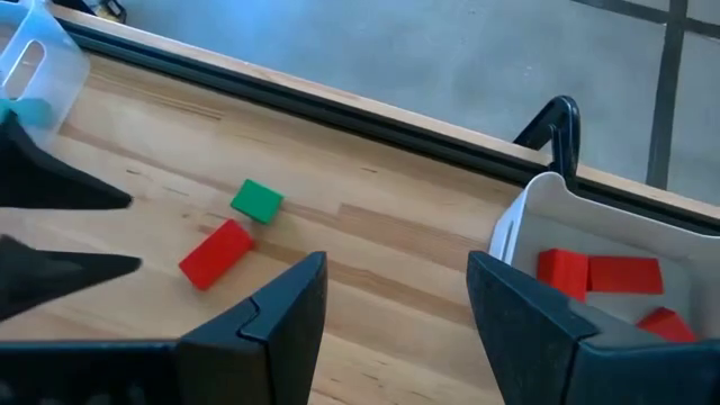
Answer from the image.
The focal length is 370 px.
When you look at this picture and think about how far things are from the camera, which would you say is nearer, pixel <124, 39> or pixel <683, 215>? Pixel <683, 215>.
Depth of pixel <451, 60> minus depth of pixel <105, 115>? Approximately 42.7 inches.
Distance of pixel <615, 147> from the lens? Approximately 53.2 inches.
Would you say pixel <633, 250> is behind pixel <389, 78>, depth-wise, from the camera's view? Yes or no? No.
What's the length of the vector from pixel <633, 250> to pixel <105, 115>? Approximately 21.3 inches.
